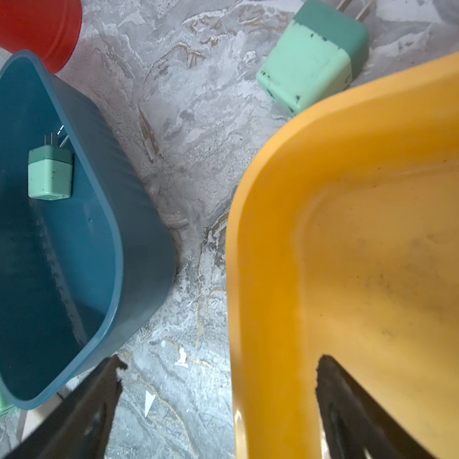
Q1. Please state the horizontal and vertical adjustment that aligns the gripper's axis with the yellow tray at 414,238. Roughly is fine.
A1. Right 94 mm and up 27 mm

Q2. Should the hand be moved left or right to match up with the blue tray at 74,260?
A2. Left

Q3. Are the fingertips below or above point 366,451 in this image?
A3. Above

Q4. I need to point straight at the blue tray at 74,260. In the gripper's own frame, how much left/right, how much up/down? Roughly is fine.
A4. Left 153 mm and down 57 mm

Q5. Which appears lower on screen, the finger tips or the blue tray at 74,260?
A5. The finger tips

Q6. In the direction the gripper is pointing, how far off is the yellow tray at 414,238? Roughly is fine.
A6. ~50 mm

